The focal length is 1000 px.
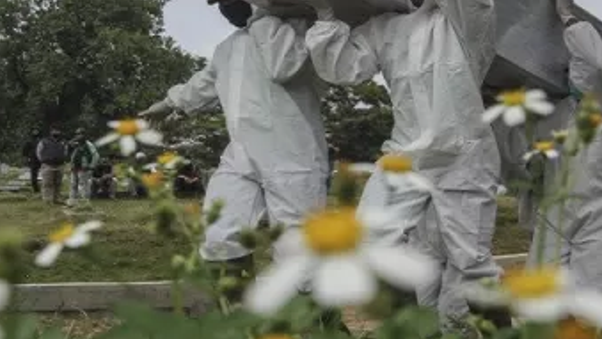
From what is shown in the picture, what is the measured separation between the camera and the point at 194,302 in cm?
563

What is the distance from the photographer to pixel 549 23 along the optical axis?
486cm

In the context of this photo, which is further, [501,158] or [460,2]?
[501,158]

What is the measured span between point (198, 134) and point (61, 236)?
16.7 metres

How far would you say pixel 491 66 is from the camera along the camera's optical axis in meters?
4.56

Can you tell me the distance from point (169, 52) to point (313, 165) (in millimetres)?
28808

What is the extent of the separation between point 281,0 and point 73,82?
29.3 meters

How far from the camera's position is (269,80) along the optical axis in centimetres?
462

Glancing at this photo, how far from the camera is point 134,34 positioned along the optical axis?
3265 cm

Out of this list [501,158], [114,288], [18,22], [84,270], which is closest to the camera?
[501,158]

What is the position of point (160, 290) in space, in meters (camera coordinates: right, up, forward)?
(-0.84, -0.72, 5.99)

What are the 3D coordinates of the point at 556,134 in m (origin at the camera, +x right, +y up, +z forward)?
(0.31, 0.04, 1.21)

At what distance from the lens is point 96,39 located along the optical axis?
32.3m

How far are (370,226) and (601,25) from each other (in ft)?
15.8

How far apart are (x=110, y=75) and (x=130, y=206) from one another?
1868 cm

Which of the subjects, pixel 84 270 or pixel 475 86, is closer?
pixel 475 86

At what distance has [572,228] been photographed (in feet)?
15.6

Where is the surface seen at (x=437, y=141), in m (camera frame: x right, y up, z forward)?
(0.55, 0.11, 4.02)

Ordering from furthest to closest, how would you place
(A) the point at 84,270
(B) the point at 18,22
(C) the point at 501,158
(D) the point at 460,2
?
(B) the point at 18,22 → (A) the point at 84,270 → (C) the point at 501,158 → (D) the point at 460,2

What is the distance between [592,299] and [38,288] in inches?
219

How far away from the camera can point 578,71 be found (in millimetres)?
4547

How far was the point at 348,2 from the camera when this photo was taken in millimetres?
4163
